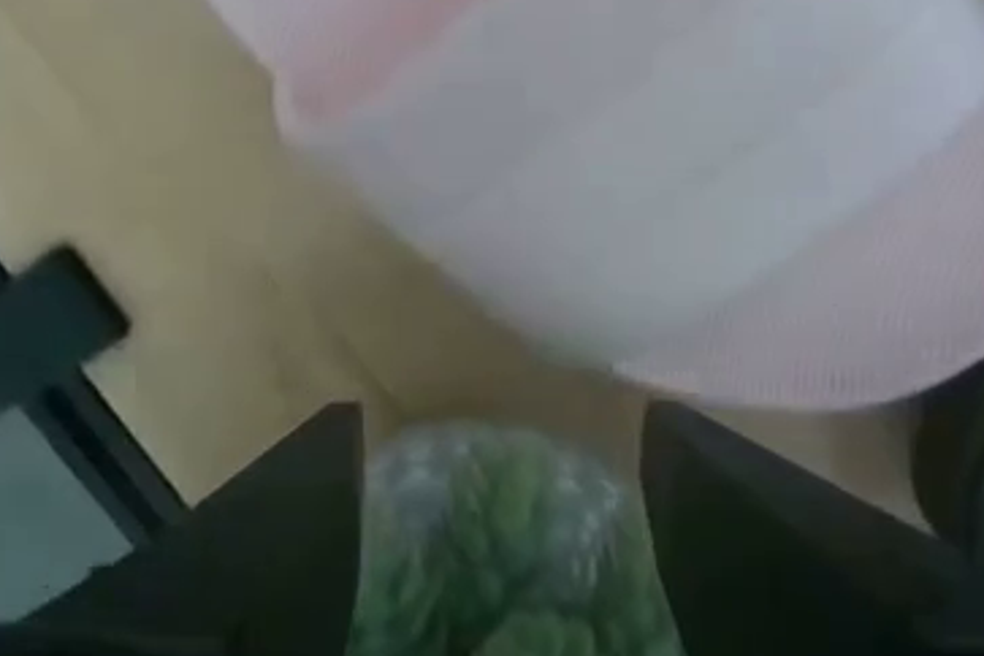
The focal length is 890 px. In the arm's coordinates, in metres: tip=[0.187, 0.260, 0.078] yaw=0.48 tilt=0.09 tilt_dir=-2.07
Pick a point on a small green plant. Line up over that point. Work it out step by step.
Small green plant: pixel (508, 603)
Where the gripper would land: (521, 289)
Error right in the image ~ 0.000 m
Error up in the image ~ -0.051 m
Image right, in the arm's axes = (cos(yaw), sin(yaw)) = (cos(0.48), sin(0.48)) = (0.887, 0.462)
Image up, in the arm's axes = (-sin(yaw), cos(yaw)) = (-0.462, 0.887)
Move = error right * image right + error up * image up = 0.000 * (0.887, 0.462) + (-0.051) * (-0.462, 0.887) = (0.024, -0.045) m
Target = tip + move = (0.187, 0.260) + (0.024, -0.045) = (0.211, 0.215) m
Length of the move = sqrt(0.024**2 + (-0.045)**2) = 0.051 m
Lined up before moving (within 0.02 m)? 0.051 >= 0.02, so no
